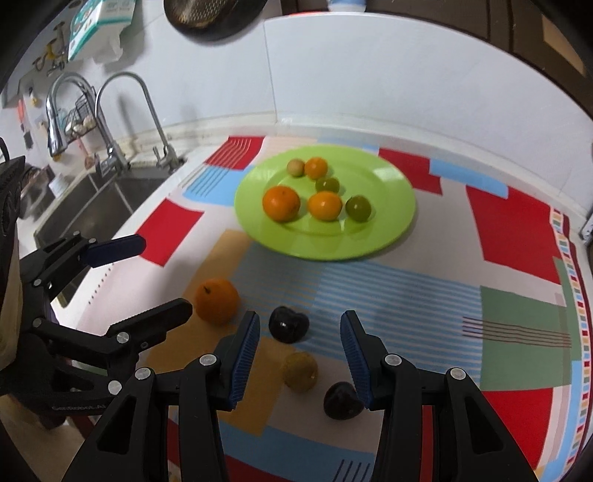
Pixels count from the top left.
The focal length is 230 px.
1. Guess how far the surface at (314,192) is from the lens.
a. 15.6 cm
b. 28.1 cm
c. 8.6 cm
b.
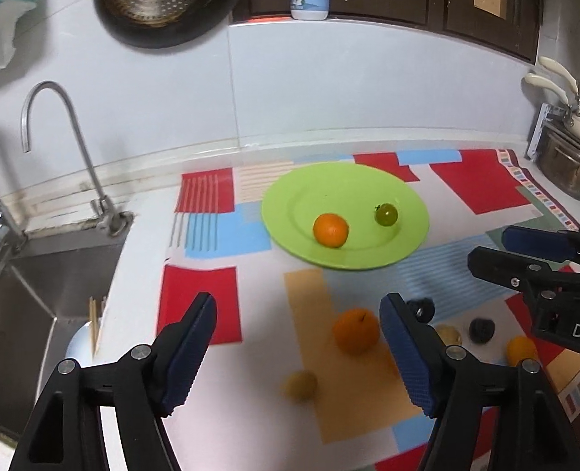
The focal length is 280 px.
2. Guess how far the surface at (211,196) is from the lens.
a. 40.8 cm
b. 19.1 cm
a.
